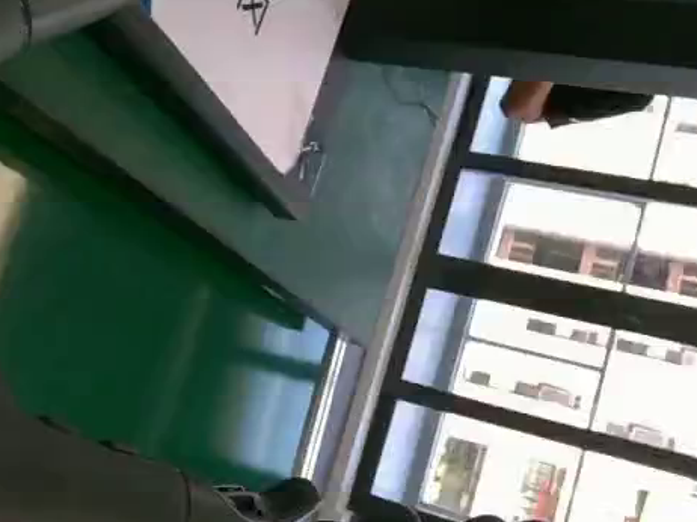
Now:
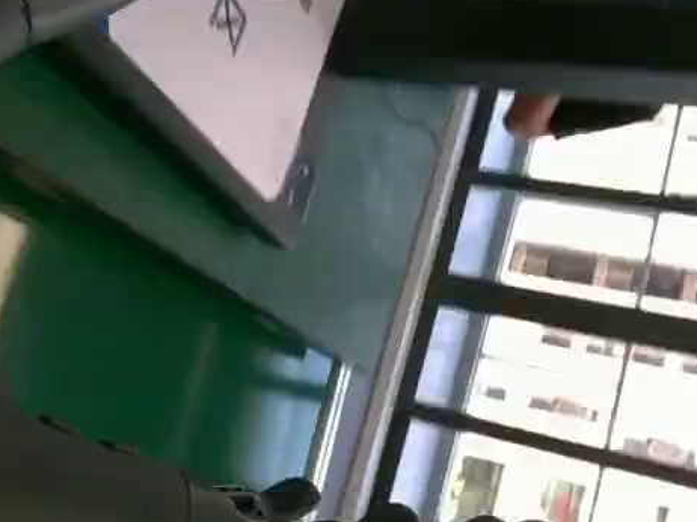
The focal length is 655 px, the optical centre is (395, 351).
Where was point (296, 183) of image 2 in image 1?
[306, 158]
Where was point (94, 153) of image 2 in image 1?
[124, 121]
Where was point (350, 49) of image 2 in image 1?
[359, 29]
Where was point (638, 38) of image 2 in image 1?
[634, 29]
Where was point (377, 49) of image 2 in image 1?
[386, 31]
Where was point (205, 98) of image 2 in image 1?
[228, 73]
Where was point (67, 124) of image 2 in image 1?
[101, 93]
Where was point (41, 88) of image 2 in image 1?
[80, 58]
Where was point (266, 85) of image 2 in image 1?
[282, 62]
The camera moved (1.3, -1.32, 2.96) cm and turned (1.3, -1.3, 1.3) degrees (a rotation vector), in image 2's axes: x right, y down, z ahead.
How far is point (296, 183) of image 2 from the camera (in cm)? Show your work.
Same point in image 1: (306, 158)
Lens distortion: small
With the camera's turn undone = (306, 158) rotated by (-1.3, 1.3, -1.3) degrees = (317, 176)
Disparity in x = 317 − 296 = 21 px
Pixels from centre = 317 − 395 = -78 px
Depth = (focal length × move right − pixels from centre × move ahead) ÷ disparity = (655 × 1.3 − (-78) × 2.96) ÷ 21 = (851.5 − (-230.88)) ÷ 21 = 1082.38 ÷ 21 = 51.5 cm
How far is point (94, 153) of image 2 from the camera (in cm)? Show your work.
Same point in image 1: (124, 121)
Lens distortion: small
With the camera's turn undone = (124, 121) rotated by (-1.3, 1.3, -1.3) degrees = (138, 145)
Disparity in x = 138 − 94 = 44 px
Pixels from centre = 138 − 395 = -257 px
Depth = (focal length × move right − pixels from centre × move ahead) ÷ disparity = (655 × 1.3 − (-257) × 2.96) ÷ 44 = (851.5 − (-760.72)) ÷ 44 = 1612.22 ÷ 44 = 36.6 cm
